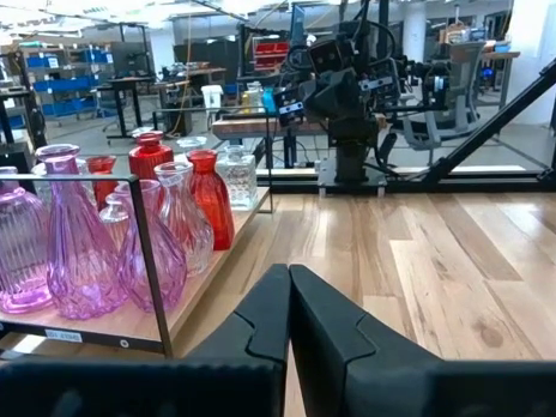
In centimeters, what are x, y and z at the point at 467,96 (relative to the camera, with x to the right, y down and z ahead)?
(144.8, -85.8, 304.9)

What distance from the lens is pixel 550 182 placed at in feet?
2.29

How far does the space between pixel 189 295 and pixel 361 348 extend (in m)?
0.32

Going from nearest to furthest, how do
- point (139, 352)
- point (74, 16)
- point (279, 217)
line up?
point (139, 352), point (279, 217), point (74, 16)

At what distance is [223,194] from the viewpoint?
1.466 feet

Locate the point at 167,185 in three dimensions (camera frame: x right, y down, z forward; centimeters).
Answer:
(-10.3, -2.2, 35.4)

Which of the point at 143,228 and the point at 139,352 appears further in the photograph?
the point at 139,352

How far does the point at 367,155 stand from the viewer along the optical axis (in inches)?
28.93

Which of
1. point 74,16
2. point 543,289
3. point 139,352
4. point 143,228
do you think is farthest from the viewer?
point 74,16

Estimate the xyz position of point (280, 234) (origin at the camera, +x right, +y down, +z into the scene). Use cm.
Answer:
(0.4, 3.9, 59.0)

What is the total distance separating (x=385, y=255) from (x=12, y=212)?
0.42 meters

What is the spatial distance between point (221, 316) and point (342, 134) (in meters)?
0.43

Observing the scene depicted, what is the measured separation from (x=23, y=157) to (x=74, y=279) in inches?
135.85

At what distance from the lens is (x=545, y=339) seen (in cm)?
35.0

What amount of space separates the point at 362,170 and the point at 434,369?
725mm

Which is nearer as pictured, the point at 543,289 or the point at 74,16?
the point at 543,289

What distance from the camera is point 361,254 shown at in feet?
1.71

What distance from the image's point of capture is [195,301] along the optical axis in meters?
0.37

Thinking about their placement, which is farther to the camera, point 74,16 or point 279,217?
point 74,16

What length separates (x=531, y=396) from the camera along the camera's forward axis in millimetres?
37

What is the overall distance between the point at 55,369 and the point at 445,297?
43.8 centimetres

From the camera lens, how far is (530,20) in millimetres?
4745

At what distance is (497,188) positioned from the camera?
2.344 ft
